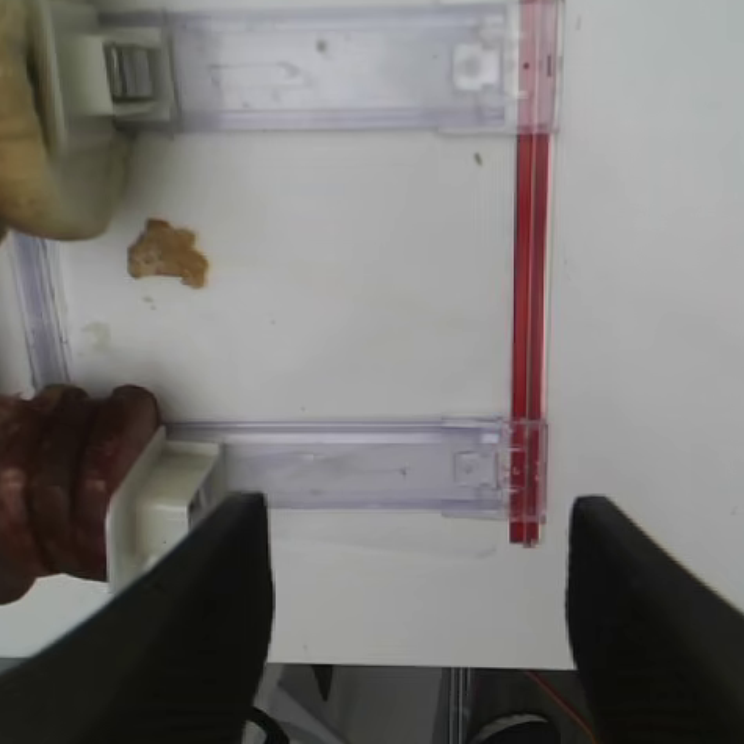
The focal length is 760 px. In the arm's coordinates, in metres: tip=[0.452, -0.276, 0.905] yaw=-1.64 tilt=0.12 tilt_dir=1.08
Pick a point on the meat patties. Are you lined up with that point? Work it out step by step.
Meat patties: at (25, 491)
Spot straight below the gripper: (464, 307)
Error right in the picture ≈ -0.119 m
Error up in the picture ≈ -0.041 m
Picture right, in the arm's axes = (cos(yaw), sin(yaw)) = (cos(-1.64), sin(-1.64)) = (-0.069, -0.998)
Picture up, in the arm's axes = (-sin(yaw), cos(yaw)) = (0.998, -0.069)
Move = error right × picture right + error up × picture up = -0.119 × (-0.069, -0.998) + (-0.041) × (0.998, -0.069) = (-0.033, 0.122) m
New position = tip + move = (0.452, -0.276) + (-0.033, 0.122) = (0.419, -0.154) m
Distance to move = √((-0.033)² + 0.122²) = 0.126 m
Lined up (within 0.02 m)? 0.126 ≥ 0.02, so no
